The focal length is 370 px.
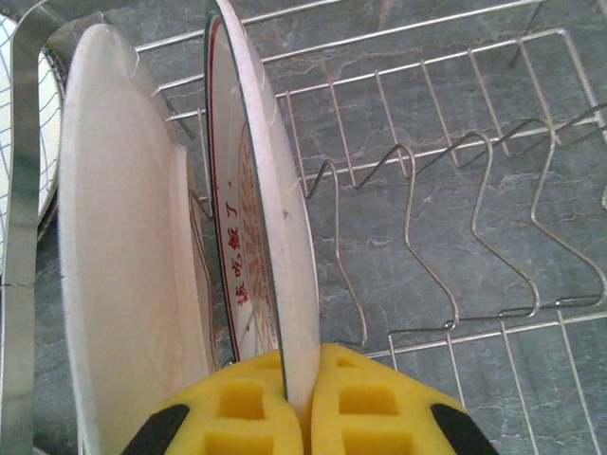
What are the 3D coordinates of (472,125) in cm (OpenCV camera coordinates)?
(11.2, -6.7, 25.0)

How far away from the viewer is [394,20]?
10.76 inches

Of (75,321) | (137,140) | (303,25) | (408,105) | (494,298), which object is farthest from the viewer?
(303,25)

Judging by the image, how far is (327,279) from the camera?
9.47 inches

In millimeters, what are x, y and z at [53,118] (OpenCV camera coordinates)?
(-175, -73, 254)

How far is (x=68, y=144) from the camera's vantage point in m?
0.072

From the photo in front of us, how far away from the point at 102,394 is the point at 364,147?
220 mm

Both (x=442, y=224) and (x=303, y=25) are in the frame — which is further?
(x=303, y=25)

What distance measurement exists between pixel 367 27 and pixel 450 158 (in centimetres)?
11.8

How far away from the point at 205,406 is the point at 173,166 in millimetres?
77

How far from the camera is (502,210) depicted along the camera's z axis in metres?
0.236

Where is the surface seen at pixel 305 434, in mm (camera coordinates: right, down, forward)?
(0, 36, 63)

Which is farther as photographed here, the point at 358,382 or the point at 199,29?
the point at 199,29

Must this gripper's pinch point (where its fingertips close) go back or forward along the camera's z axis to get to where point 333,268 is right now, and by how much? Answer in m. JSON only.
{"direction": "forward", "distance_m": 0.148}

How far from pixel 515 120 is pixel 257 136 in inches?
9.46

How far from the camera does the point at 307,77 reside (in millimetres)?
272

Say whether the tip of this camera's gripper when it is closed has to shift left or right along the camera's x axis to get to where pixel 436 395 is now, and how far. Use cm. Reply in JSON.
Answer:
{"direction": "right", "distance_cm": 2.3}

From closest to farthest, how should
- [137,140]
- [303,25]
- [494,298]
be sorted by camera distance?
[137,140] → [494,298] → [303,25]

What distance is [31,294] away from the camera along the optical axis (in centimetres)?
15.3

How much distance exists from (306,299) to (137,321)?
39 millimetres

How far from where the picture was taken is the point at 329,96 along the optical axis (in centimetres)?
26.7

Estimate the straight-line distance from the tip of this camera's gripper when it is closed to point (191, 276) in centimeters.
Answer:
4.2

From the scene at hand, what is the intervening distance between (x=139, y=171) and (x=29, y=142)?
0.350 feet

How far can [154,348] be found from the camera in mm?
85

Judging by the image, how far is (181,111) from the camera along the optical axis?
27.9 centimetres

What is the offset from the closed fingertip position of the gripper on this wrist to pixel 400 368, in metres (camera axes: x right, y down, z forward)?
(0.056, 0.052, 0.131)
